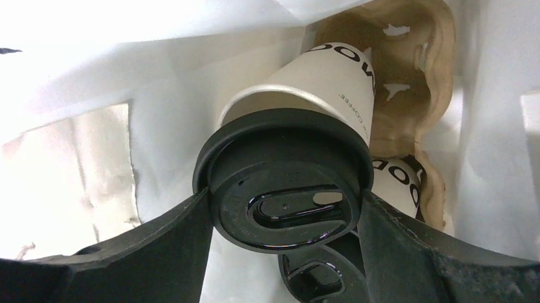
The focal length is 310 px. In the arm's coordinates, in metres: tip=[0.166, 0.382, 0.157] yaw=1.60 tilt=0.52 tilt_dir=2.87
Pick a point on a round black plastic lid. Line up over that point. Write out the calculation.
Round black plastic lid: at (283, 169)
Going straight down, the gripper lands at: (283, 189)
Error right in the picture ≈ -0.003 m
Error up in the picture ≈ 0.023 m
Picture right, in the arm's axes = (cos(yaw), sin(yaw)) = (cos(1.60), sin(1.60)) = (-0.029, 1.000)
Picture up, in the arm's axes = (-sin(yaw), cos(yaw)) = (-1.000, -0.029)
Move = error right × picture right + error up × picture up = -0.003 × (-0.029, 1.000) + 0.023 × (-1.000, -0.029) = (-0.023, -0.004) m
Goal = tip + move = (0.166, 0.382) + (-0.023, -0.004) = (0.143, 0.378) m
Distance to move = √((-0.023)² + (-0.004)²) = 0.023 m
Lined up already (within 0.02 m)? 0.023 ≥ 0.02, so no
